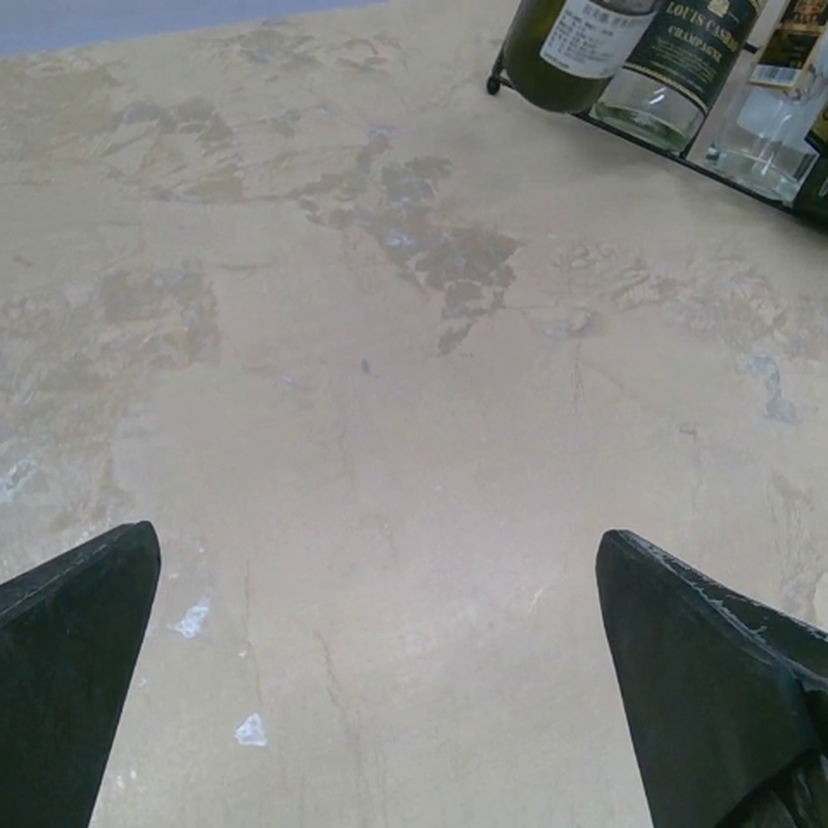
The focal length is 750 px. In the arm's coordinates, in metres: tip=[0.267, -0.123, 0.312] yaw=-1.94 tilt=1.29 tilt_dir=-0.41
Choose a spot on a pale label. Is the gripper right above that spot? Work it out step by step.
Pale label: pixel (594, 35)
Spot straight below the gripper: (321, 691)
Error right in the picture ≈ 0.132 m
Error up in the picture ≈ 0.347 m
Picture right, in the arm's axes = (cos(yaw), sin(yaw)) = (cos(-1.94), sin(-1.94)) = (-0.361, -0.933)
Picture up, in the arm's axes = (-sin(yaw), cos(yaw)) = (0.933, -0.361)
Move = error right * picture right + error up * picture up = 0.132 * (-0.361, -0.933) + 0.347 * (0.933, -0.361) = (0.276, -0.248) m
New position = tip + move = (0.267, -0.123) + (0.276, -0.248) = (0.543, -0.371) m
Distance to move = sqrt(0.276^2 + (-0.248)^2) = 0.371 m
Lined up (within 0.02 m)? 0.371 >= 0.02, so no
